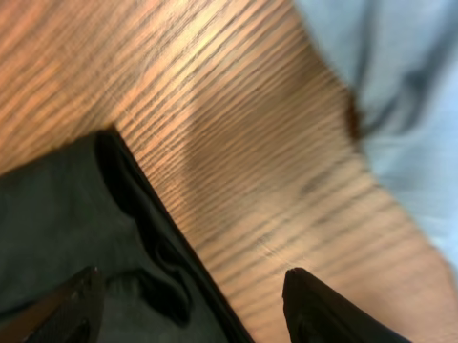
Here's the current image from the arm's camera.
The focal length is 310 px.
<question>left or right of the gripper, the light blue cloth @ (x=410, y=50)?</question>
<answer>right</answer>
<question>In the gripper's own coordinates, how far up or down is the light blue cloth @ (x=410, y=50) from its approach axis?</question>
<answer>up: 6.5 centimetres</answer>
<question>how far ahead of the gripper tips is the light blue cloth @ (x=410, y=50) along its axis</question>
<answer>4.3 centimetres</answer>
